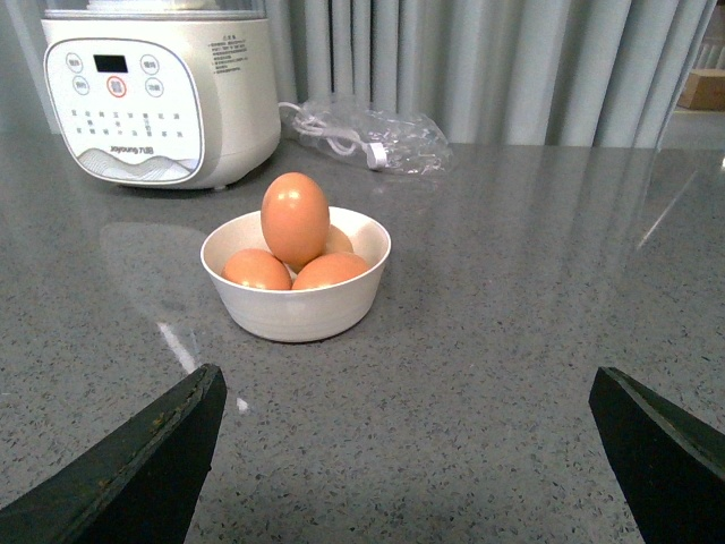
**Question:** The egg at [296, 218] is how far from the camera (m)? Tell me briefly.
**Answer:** The estimated depth of the egg at [296, 218] from the camera is 0.264m.

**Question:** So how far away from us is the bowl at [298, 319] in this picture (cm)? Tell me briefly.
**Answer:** From the viewpoint of this photo, the bowl at [298, 319] is 25.3cm away.

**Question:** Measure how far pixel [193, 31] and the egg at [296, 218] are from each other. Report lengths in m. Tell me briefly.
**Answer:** The distance from pixel [193, 31] to the egg at [296, 218] is 0.252m.

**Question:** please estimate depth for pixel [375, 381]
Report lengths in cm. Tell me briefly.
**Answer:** From where the picture was taken, pixel [375, 381] is about 24.7cm away.

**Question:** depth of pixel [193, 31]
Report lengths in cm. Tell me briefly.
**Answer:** Looking through the camera, pixel [193, 31] is about 39.5cm away.

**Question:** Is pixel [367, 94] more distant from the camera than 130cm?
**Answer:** no

